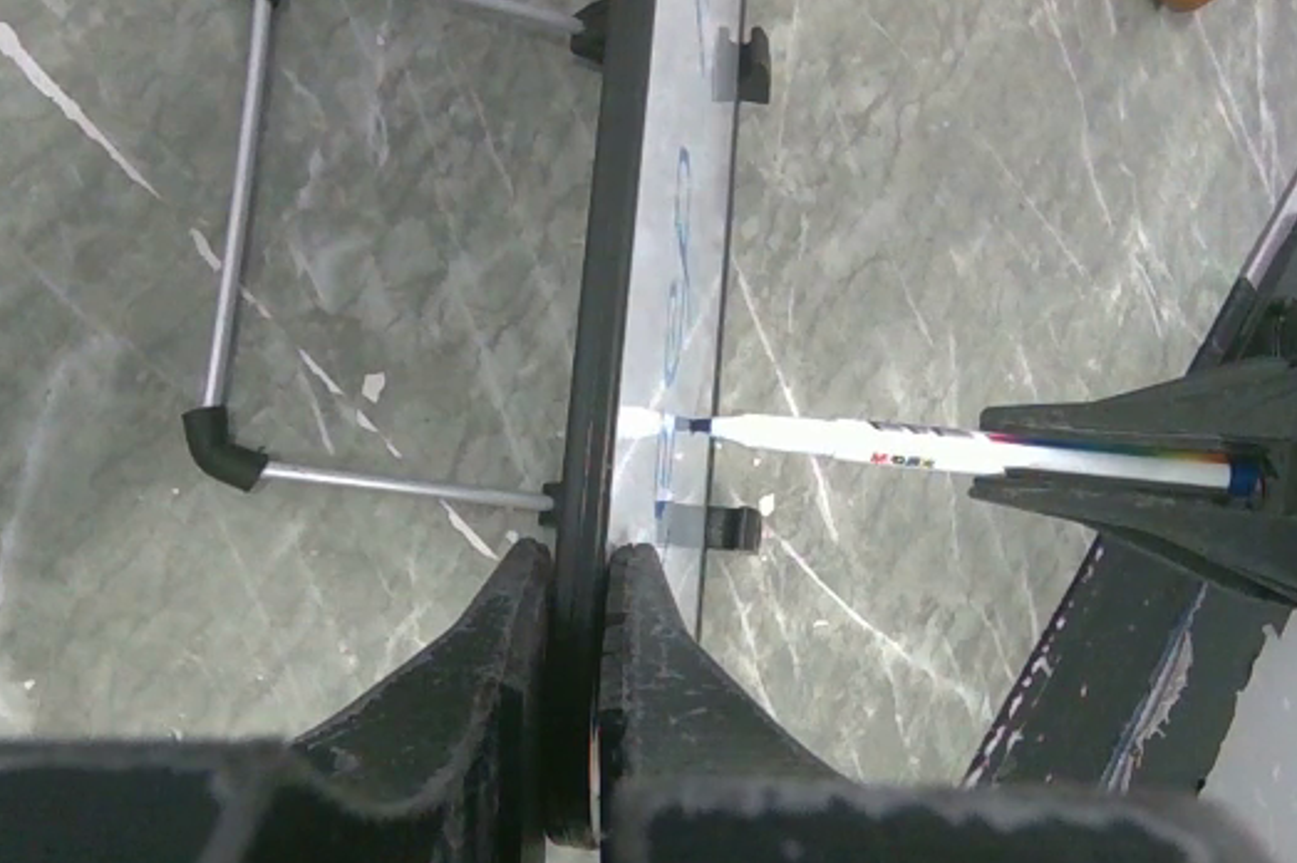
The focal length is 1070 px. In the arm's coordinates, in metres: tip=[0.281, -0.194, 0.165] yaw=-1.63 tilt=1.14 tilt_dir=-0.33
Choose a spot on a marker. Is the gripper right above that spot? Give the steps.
Marker: at (876, 442)
Spot straight below the gripper: (310, 589)
Gap right in the picture ≈ 0.101 m
Gap up in the picture ≈ 0.033 m
Picture right, in the arm's axes = (cos(yaw), sin(yaw)) = (cos(-1.63), sin(-1.63)) = (-0.059, -0.998)
Picture up, in the arm's axes = (-sin(yaw), cos(yaw)) = (0.998, -0.059)
Move = gap right · picture right + gap up · picture up = 0.101 · (-0.059, -0.998) + 0.033 · (0.998, -0.059) = (0.027, -0.103) m
Goal = tip + move = (0.281, -0.194) + (0.027, -0.103) = (0.308, -0.297) m
Distance to move = √(0.027² + (-0.103)²) = 0.106 m
Lined up (within 0.02 m)? 0.106 ≥ 0.02, so no
